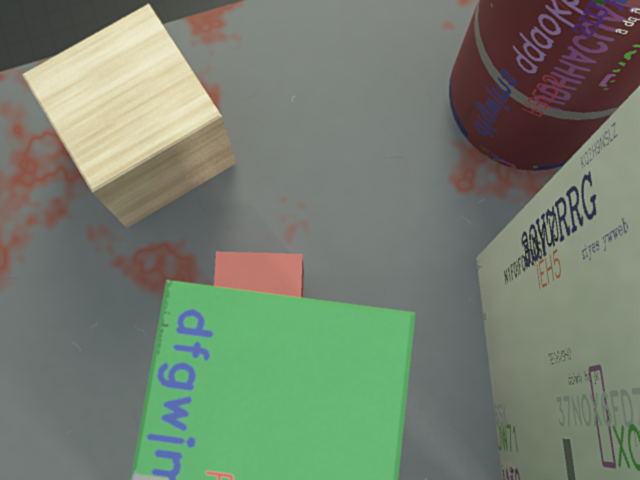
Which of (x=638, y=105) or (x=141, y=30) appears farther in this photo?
(x=141, y=30)

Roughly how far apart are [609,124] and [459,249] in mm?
146

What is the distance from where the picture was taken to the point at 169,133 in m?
0.270

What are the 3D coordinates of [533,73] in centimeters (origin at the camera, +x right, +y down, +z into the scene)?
(6.6, -5.2, 24.3)

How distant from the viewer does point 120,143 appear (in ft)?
0.882

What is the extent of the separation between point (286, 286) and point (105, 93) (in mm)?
92

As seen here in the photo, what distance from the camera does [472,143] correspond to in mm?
315

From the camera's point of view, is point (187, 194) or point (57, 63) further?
point (187, 194)

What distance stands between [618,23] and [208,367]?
0.143 m

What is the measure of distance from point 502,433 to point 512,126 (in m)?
0.112

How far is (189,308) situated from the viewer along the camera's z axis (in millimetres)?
130

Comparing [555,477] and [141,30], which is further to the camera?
[141,30]

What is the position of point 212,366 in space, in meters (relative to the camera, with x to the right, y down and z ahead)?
(-0.017, 0.021, 0.127)

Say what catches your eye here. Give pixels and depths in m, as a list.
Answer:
- cube (133, 116): 0.271 m

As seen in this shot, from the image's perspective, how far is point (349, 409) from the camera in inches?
4.96

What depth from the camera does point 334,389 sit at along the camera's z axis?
0.416ft

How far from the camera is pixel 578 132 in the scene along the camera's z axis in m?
0.274

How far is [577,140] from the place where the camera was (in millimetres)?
283
